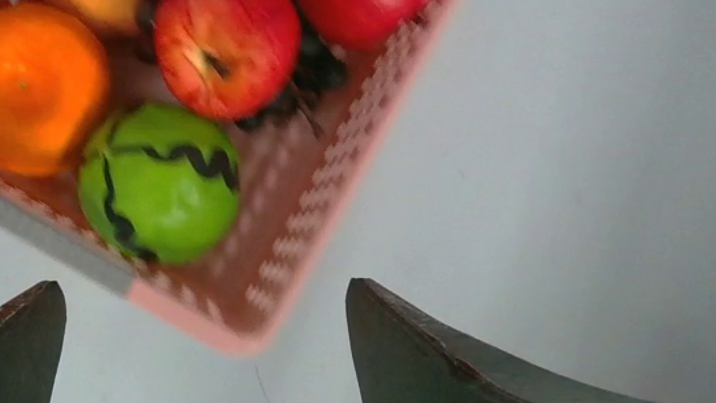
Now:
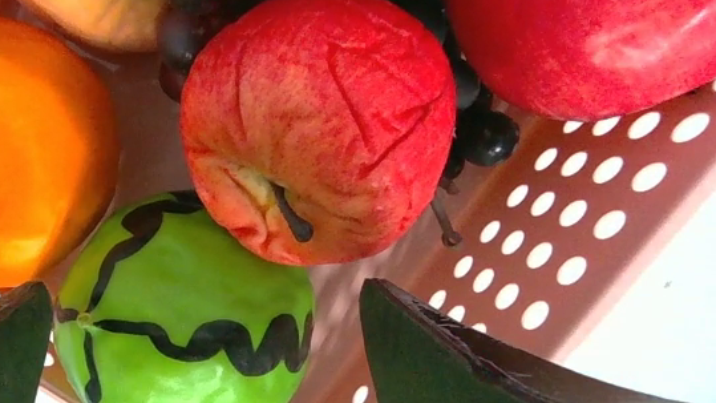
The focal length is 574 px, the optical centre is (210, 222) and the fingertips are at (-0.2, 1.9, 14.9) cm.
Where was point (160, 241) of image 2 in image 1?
[145, 110]
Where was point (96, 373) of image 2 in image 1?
[111, 184]
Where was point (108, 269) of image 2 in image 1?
[116, 125]
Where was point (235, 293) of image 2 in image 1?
[192, 130]
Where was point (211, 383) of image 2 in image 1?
[182, 182]
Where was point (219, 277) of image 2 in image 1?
[181, 124]
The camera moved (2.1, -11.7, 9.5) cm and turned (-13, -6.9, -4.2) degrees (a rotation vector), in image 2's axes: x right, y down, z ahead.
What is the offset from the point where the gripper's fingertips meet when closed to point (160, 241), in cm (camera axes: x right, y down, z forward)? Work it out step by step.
Match in image 1: (145, 110)
Lens distortion: small
Corrected for the turn = (145, 110) rotated by (13, 6.9, 4.2) degrees = (226, -35)
Shift in y = -35 - 241 = -276 px
Pixels from centre = -35 - 222 = -257 px
Depth = (focal length * move down - pixels from centre * move ahead) / shift = (574 * (-11.7) - (-257) * 9.5) / (-276) = (-6715.8 - (-2441.5)) / (-276) = -4274.3 / (-276) = 15.5 cm
Right of the camera = (x - centre x) * depth / focal length = (160 - 210) * 15.5 / 574 = -1.4 cm
Down from the camera = (y - centre y) * depth / focal length = (241 - 222) * 15.5 / 574 = 0.5 cm
Offset = (right, down, depth) - fingertips = (-1.4, 0.5, 15.5) - (-0.2, 1.9, 14.9) = (-1.2, -1.4, 0.6) cm
Between the fingers? maybe
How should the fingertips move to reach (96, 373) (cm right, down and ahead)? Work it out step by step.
Match in image 1: (111, 184)
Lens distortion: small
Corrected for the turn = (111, 184) rotated by (13, 6.9, 4.2) degrees = (187, 45)
Shift in y = 45 - 373 = -328 px
Pixels from centre = 45 - 222 = -177 px
Depth = (focal length * move down - pixels from centre * move ahead) / shift = (574 * (-11.7) - (-177) * 9.5) / (-328) = (-6715.8 - (-1681.5)) / (-328) = -5034.3 / (-328) = 15.3 cm
Right of the camera = (x - centre x) * depth / focal length = (96 - 210) * 15.3 / 574 = -3.0 cm
Down from the camera = (y - centre y) * depth / focal length = (373 - 222) * 15.3 / 574 = 4.0 cm
Offset = (right, down, depth) - fingertips = (-3.0, 4.0, 15.3) - (-0.2, 1.9, 14.9) = (-2.8, 2.1, 0.4) cm
Between the fingers? maybe
